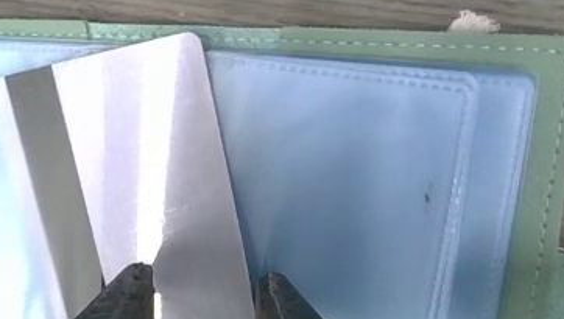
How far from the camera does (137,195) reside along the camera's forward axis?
153 millimetres

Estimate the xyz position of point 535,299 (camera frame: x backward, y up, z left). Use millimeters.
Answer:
(-141, -29, -51)

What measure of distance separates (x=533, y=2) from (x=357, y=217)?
2.11 inches

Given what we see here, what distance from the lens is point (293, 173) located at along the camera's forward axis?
0.146 metres

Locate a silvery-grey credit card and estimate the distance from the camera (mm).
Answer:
[151,148], 151 mm

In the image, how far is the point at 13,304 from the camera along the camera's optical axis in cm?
16.6

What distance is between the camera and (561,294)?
14.1cm

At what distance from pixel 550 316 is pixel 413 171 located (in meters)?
0.041

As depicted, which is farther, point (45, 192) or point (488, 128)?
point (45, 192)

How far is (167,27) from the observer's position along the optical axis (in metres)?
0.151

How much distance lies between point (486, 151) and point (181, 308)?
0.075 meters

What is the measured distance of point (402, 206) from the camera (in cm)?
14.2

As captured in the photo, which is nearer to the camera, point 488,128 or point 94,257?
point 488,128

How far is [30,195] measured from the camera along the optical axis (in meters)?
0.158

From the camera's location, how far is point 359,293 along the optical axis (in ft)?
0.481

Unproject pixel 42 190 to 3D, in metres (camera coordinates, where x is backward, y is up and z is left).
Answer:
(-0.157, -0.007, 0.058)

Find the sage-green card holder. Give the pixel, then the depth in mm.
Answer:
[563,148], 138 mm
